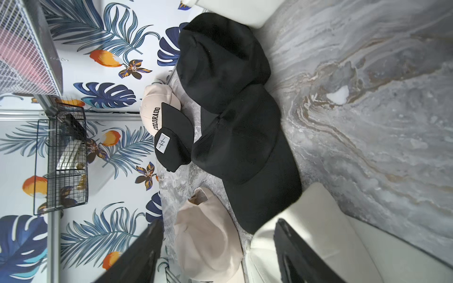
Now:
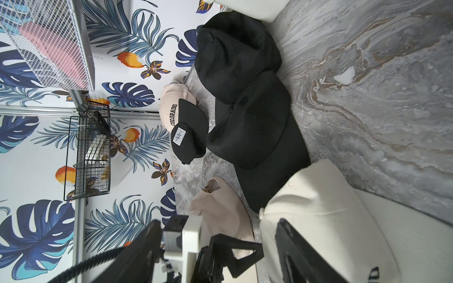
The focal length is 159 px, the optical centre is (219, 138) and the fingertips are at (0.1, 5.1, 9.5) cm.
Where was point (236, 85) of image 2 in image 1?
[222, 96]
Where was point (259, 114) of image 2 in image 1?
[247, 131]
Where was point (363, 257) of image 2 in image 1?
out of view
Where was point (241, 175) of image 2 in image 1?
[228, 189]
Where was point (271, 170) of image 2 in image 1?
[260, 187]
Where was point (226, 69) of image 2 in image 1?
[211, 80]
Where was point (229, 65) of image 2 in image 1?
[214, 76]
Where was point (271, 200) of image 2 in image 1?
[259, 233]
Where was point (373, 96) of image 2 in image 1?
[368, 120]
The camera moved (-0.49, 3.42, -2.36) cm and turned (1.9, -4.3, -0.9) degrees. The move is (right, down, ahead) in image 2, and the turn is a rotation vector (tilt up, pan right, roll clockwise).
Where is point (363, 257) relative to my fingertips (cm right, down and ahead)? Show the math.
Match in image 1: out of view, so can't triangulate
Estimated depth ≈ 14.0 cm
Right of the camera ≈ 12.8 cm
Down from the camera ≈ 9.8 cm
Offset = (right, down, depth) - fingertips = (12.8, 9.8, 14.0) - (0.1, 5.1, 9.5) = (12.7, 4.7, 4.5) cm
Between the fingers? no
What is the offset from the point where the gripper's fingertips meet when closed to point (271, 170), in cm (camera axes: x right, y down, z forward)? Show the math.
Match in image 1: (260, 187)
Lens distortion: small
Without the rotation = (260, 187) rotated by (-1.9, 4.3, 0.9) degrees = (273, 195)
Disparity in y = 195 - 170 = 25 px
Pixels from centre = 195 - 138 = 57 px
Depth = (focal length × move down - pixels from centre × move ahead) / disparity = (159 × 3.42 - 57 × (-2.36)) / 25 = (543.78 - (-134.52)) / 25 = 678.3 / 25 = 27.1 cm
Right of the camera ≈ 9.0 cm
Down from the camera ≈ 5.2 cm
Offset = (right, down, depth) - fingertips = (9.0, 5.2, 27.1) - (0.1, 5.1, 9.5) = (8.9, 0.1, 17.6) cm
Between the fingers? no
